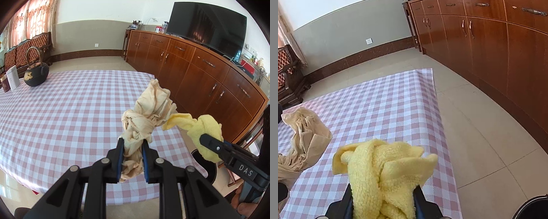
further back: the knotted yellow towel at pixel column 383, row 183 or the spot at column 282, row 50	The spot at column 282, row 50.
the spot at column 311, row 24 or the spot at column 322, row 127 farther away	The spot at column 311, row 24.
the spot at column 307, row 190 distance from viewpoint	22 cm.
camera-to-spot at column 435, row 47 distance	179 cm.
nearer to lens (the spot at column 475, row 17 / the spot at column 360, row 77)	The spot at column 475, row 17.
